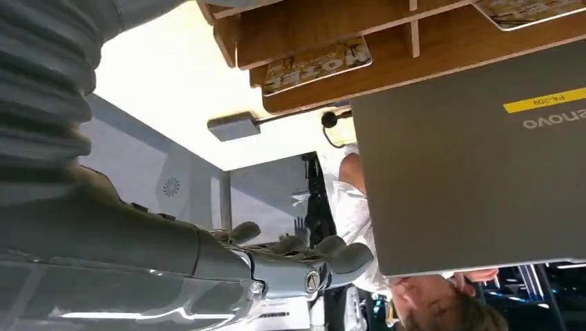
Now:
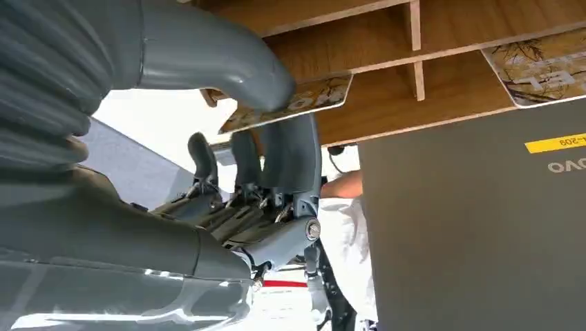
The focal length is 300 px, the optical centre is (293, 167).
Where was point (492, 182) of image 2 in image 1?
[475, 140]
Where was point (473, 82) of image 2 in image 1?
[459, 40]
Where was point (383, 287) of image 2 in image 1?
[382, 234]
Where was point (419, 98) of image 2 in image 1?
[415, 54]
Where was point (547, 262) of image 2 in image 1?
[522, 203]
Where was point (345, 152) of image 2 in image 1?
[338, 124]
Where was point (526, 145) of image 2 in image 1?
[505, 106]
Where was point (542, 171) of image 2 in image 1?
[518, 129]
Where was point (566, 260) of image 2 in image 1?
[537, 200]
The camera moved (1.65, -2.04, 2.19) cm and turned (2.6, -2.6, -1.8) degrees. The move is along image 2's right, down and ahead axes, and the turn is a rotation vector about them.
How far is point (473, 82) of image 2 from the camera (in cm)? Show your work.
In image 1: (459, 40)
Lens distortion: small
Corrected for the turn = (459, 40) rotated by (-2.6, 2.6, 1.8) degrees = (478, 58)
Shift in y = 58 - 82 = -24 px
Pixels from centre = 58 - 167 = -109 px
Depth = (focal length * move down - pixels from centre * move ahead) / shift = (300 * (-2.04) - (-109) * 2.19) / (-24) = (-612 - (-238.71)) / (-24) = -373.29 / (-24) = 15.6 cm
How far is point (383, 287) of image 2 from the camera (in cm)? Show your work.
In image 1: (382, 234)
Lens distortion: small
Corrected for the turn = (382, 234) rotated by (-2.6, 2.6, 1.8) degrees = (396, 253)
Shift in y = 253 - 287 = -34 px
Pixels from centre = 253 - 167 = 86 px
Depth = (focal length * move down - pixels from centre * move ahead) / shift = (300 * (-2.04) - 86 * 2.19) / (-34) = (-612 - 188.34) / (-34) = -800.34 / (-34) = 23.5 cm
